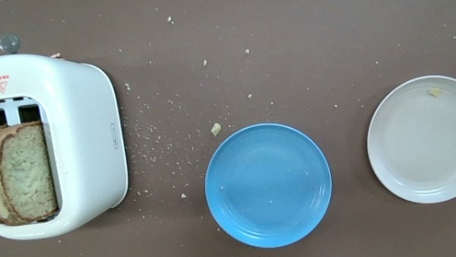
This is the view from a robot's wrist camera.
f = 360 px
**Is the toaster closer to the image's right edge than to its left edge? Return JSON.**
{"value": "no"}

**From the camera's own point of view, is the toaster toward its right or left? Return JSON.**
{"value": "left"}

